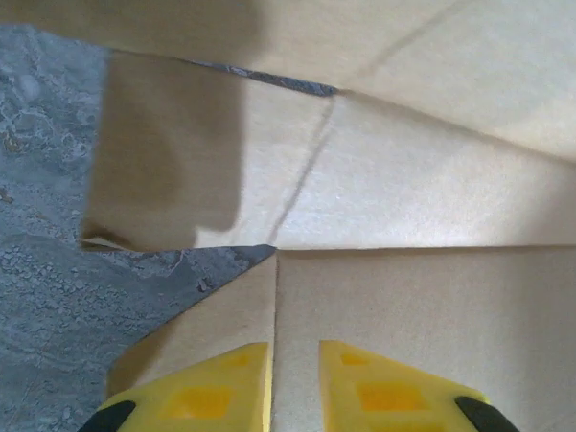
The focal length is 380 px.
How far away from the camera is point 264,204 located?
0.097 m

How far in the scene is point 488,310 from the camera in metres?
0.181

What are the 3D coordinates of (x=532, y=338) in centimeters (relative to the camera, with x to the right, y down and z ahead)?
(13.7, 6.9, 20.7)

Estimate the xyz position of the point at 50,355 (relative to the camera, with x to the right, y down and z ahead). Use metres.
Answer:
(-0.089, 0.052, 0.139)

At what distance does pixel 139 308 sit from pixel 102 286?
17mm

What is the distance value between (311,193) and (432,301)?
3.43 inches

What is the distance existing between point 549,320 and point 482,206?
121mm

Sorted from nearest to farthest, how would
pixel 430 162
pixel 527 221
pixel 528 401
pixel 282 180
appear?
pixel 282 180, pixel 430 162, pixel 527 221, pixel 528 401

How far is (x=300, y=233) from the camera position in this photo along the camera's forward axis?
11.0 cm

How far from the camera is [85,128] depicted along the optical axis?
15.8 centimetres

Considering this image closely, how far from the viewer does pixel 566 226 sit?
0.207 meters

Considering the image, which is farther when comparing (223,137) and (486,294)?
(486,294)

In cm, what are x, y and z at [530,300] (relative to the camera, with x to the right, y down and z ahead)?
(13.4, 4.7, 20.5)

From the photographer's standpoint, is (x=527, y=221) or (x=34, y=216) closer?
(x=34, y=216)

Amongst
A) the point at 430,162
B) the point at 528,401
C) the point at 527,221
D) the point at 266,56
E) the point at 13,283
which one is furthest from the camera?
the point at 528,401

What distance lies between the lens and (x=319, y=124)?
0.090 meters

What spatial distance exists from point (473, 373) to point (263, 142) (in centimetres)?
15.8

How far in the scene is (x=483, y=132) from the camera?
0.119 metres

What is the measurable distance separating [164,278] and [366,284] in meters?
0.086

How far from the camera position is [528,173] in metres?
0.150

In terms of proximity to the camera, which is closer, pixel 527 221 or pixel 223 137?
pixel 223 137

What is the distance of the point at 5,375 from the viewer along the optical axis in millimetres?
132

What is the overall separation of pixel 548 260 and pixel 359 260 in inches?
5.99
